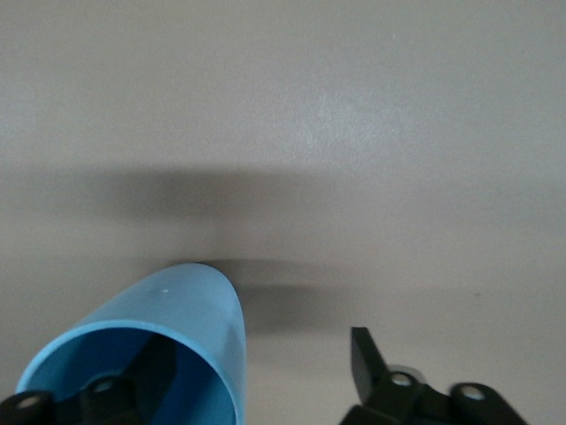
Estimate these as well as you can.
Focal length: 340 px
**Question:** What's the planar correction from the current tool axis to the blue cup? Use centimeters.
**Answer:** left by 3.0, then up by 2.5

